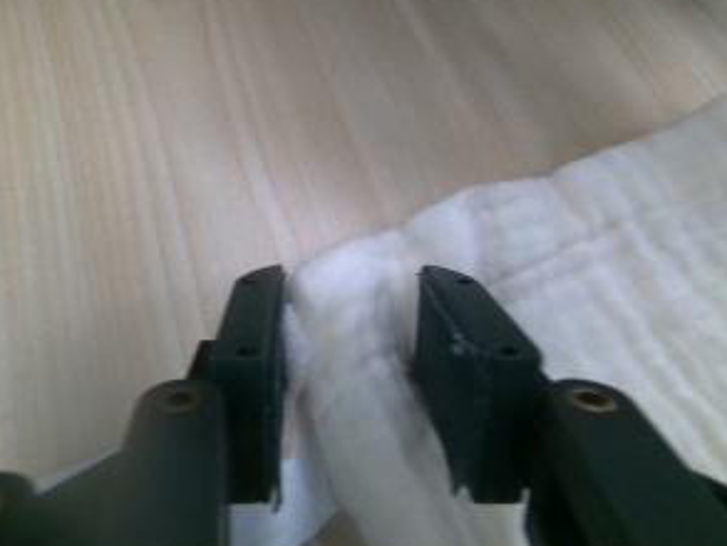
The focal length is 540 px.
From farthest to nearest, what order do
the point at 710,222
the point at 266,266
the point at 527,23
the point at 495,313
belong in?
1. the point at 527,23
2. the point at 710,222
3. the point at 266,266
4. the point at 495,313

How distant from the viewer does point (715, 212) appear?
5.42 inches

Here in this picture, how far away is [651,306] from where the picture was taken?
0.125 meters

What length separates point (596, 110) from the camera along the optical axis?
0.148m

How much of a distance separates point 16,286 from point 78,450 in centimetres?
3.9

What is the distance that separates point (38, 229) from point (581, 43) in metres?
0.151

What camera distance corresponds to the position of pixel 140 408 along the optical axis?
0.062 meters

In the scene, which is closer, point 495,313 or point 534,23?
point 495,313

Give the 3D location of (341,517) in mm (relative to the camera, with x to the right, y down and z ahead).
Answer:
(-4, 40, 87)

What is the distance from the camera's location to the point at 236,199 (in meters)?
0.125

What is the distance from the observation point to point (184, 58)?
0.462ft

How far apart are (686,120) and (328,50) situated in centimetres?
9.5

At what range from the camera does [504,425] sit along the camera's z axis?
0.237 feet

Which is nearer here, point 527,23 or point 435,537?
point 435,537

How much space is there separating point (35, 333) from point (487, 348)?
0.091 metres

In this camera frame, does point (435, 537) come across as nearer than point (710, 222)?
Yes

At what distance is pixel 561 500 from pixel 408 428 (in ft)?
0.099

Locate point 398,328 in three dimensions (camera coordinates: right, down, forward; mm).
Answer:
(6, 10, 99)

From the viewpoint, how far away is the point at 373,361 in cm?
9.4

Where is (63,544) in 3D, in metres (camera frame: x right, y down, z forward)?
(-0.030, 0.027, 0.050)

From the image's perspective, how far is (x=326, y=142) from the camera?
0.440 ft

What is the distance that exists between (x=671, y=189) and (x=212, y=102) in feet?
0.378

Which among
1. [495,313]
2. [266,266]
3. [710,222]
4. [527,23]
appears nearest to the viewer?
[495,313]
